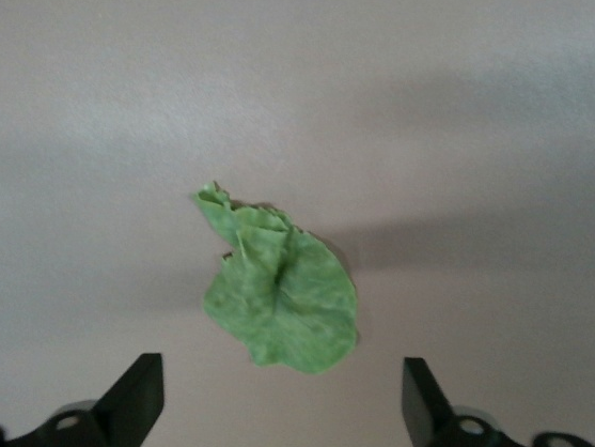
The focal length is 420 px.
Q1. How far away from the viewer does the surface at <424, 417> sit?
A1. 0.120 meters.

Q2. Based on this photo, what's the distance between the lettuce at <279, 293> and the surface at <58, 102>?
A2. 0.191 meters.

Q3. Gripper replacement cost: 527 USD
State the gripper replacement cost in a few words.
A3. 527 USD

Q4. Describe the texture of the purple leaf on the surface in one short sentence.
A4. The leaf is green, not purple, and it looks wrinkled and folded.

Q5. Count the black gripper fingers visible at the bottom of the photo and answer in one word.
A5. Two

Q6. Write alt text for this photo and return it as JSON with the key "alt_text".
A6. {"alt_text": "A crumpled green leaf lies on a plain, pale surface between two black gripper fingers."}

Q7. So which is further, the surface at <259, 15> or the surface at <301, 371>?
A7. The surface at <301, 371>.

